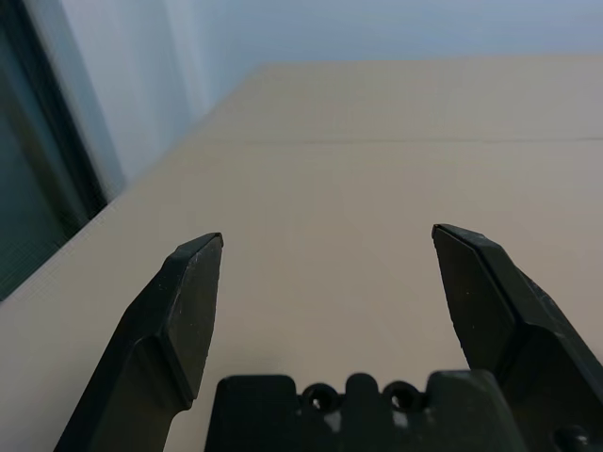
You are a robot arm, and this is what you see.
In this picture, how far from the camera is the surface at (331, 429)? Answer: 6 centimeters
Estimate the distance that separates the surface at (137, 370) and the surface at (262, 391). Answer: 3 centimeters
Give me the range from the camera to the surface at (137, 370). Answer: 7 centimeters
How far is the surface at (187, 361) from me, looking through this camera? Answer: 9 centimeters
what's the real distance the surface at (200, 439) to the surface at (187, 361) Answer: 12 centimeters
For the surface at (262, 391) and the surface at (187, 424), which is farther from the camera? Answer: The surface at (187, 424)
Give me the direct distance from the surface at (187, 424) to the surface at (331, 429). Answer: 16 centimeters
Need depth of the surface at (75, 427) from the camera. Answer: 6 centimeters
